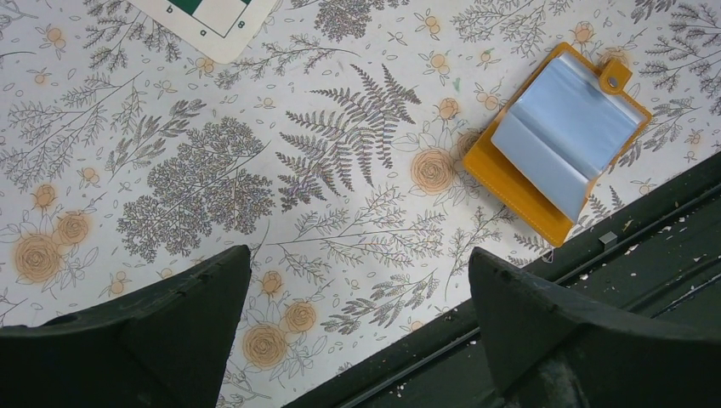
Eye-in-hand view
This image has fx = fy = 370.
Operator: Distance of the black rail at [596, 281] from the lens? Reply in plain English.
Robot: Roughly 31.8 cm.
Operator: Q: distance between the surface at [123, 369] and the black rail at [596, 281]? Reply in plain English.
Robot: My estimate is 35.5 cm.
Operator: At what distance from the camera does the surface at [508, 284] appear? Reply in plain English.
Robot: Looks like 10.7 cm.
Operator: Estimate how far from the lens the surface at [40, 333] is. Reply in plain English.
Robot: Looks like 5.4 cm.
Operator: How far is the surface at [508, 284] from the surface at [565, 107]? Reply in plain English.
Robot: My estimate is 26.2 cm.
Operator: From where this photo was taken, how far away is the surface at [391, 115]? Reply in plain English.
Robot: 32.4 cm from the camera.
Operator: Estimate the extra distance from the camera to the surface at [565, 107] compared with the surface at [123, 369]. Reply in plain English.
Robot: 23.7 cm, approximately.
